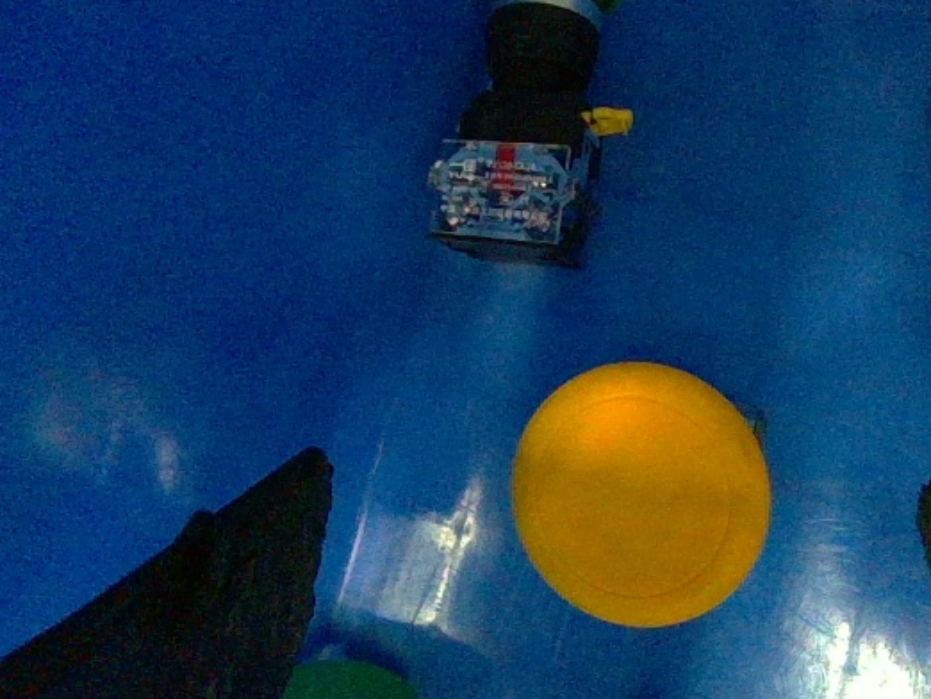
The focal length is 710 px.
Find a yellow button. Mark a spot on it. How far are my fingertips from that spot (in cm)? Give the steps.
Where the fingertips would meet: at (614, 473), depth ≈ 10.2 cm
Yellow button: at (641, 487), depth ≈ 11.2 cm
Ahead = object depth − fingertip depth = 11.2 − 10.2 = 1.0 cm
Right of the fingertips ≈ 0.5 cm
Down from the fingertips ≈ 0.4 cm
Straight-line distance = √(ahead² + right² + down²) = √(1.0² + 0.5² + 0.4²) = 1.2 cm
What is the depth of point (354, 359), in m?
0.194
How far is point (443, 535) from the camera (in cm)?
18.1
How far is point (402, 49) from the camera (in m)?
0.191
